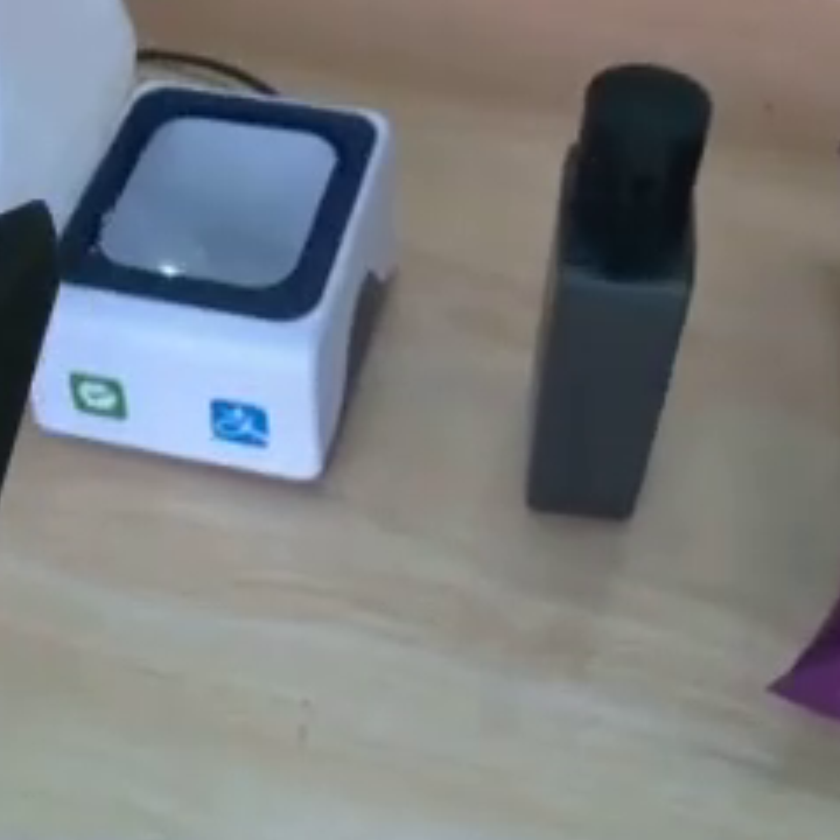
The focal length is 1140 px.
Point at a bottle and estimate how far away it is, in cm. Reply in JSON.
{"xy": [600, 355], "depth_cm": 31.0}
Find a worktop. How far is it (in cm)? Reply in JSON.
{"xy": [460, 670], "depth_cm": 33.1}
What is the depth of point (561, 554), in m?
0.361
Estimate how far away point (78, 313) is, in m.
0.353
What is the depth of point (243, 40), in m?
0.574
